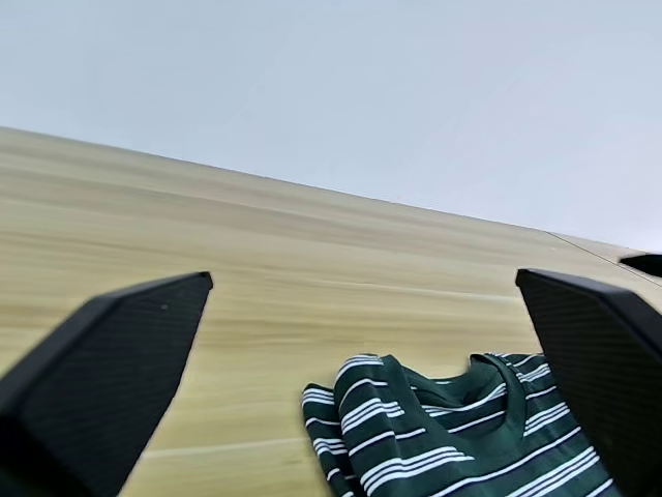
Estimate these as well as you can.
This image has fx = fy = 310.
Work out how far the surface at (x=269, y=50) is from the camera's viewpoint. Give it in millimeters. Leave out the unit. 494
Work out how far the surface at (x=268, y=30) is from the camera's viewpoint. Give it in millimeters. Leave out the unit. 479
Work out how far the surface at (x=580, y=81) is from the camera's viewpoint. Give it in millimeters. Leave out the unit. 637
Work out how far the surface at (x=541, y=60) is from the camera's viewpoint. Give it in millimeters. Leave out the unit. 598
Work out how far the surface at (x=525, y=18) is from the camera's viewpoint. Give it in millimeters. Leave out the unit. 553
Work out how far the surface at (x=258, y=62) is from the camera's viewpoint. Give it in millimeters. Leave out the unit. 499
